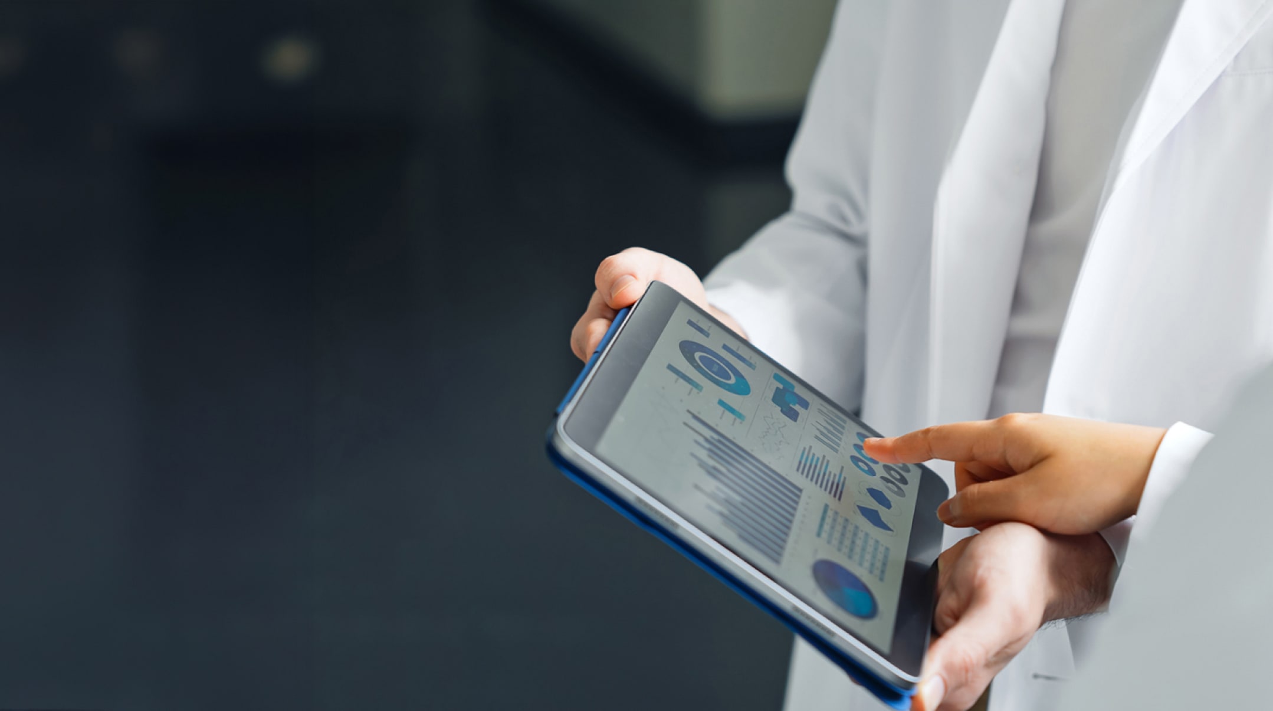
(1) Let me check the distance from the spot at [1037, 505] to the tablet bezel seen at [609, 400]. Report lengths in m.
Solution: Approx. 0.233 m
(2) The tablet bezel — depth? Report lengths in m.
Solution: Approx. 0.654 m
(3) Which one is closer to the lens, the spot at [1037, 505] or the spot at [978, 139], in this image?
Solution: The spot at [1037, 505]
(4) How far is the spot at [978, 139] located from the spot at [1132, 311]? Report lengths in m.
Solution: Approx. 0.169 m
(5) i need the depth for the spot at [1011, 89]
Report lengths in m.
Solution: Approx. 0.887 m
(6) Tell me the distance from the viewpoint to the spot at [1132, 311]. Report lengths in m.
Solution: Approx. 0.803 m
